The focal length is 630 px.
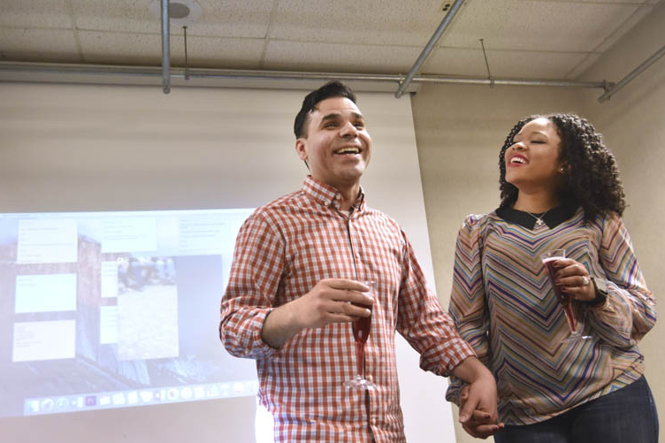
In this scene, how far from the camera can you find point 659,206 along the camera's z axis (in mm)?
3815

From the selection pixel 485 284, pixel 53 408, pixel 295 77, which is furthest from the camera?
pixel 295 77

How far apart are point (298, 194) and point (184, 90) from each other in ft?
9.12

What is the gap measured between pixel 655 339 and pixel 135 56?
3623mm

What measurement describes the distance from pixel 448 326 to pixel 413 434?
2.43 meters

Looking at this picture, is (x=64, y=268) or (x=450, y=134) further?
(x=450, y=134)

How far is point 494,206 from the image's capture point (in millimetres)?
4297

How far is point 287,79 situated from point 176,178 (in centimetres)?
95

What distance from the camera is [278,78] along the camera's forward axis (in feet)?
13.0

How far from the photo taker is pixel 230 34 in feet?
12.2

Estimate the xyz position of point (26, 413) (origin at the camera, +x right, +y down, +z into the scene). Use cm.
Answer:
(-161, 101, 335)

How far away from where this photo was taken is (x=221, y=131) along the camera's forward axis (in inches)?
158

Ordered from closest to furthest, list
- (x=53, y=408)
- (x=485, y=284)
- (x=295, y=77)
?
(x=485, y=284)
(x=53, y=408)
(x=295, y=77)

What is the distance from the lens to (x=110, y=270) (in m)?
3.63

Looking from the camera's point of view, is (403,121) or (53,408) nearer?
(53,408)

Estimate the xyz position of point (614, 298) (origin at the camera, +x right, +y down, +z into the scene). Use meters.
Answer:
(0.63, 0.17, 1.42)

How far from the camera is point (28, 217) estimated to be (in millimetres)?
3623

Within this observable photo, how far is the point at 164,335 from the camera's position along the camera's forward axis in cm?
360

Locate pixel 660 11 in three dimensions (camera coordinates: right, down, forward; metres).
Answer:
(1.98, -1.27, 3.80)

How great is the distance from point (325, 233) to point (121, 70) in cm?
285

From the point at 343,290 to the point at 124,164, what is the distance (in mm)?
2994

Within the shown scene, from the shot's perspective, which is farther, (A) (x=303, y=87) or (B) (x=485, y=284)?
(A) (x=303, y=87)

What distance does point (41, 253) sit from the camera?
3582mm
